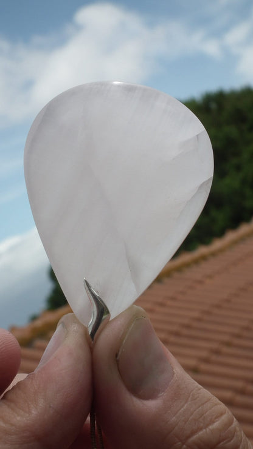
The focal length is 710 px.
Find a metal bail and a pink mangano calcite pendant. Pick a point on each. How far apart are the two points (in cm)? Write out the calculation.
Metal bail: at (96, 309), depth: about 12.9 cm
Pink mangano calcite pendant: at (115, 187), depth: about 12.8 cm
Difference across the image: about 2.2 cm
Depth difference = 12.9 - 12.8 = 0.1 cm
Distance = sqrt(difference across the image^2 + depth difference^2) = sqrt(2.2^2 + 0.1^2) = 2.2 cm
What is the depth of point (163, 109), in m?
0.129
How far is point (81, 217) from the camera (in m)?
0.129
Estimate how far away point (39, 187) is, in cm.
13.0
